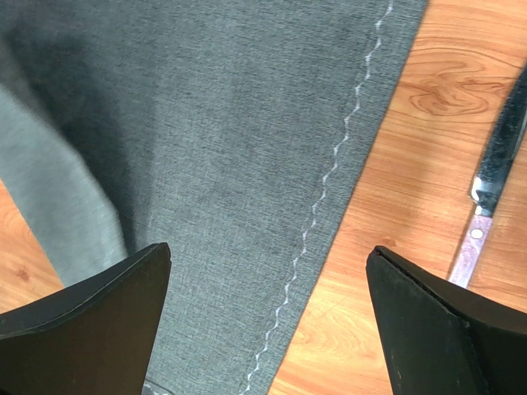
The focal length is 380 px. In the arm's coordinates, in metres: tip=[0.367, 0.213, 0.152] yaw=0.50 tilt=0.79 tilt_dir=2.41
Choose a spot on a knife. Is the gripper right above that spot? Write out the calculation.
Knife: at (513, 114)
Spot straight below the gripper: (326, 207)
Error right in the image ≈ 0.114 m
Error up in the image ≈ 0.062 m
Image right, in the arm's axes = (cos(yaw), sin(yaw)) = (cos(0.50), sin(0.50)) = (0.878, 0.479)
Image up, in the arm's axes = (-sin(yaw), cos(yaw)) = (-0.479, 0.878)
Move = error right * image right + error up * image up = 0.114 * (0.878, 0.479) + 0.062 * (-0.479, 0.878) = (0.070, 0.109) m
Target = tip + move = (0.367, 0.213) + (0.070, 0.109) = (0.437, 0.322) m
Length of the move = sqrt(0.070^2 + 0.109^2) = 0.130 m
Lined up (within 0.02 m)? 0.130 >= 0.02, so no
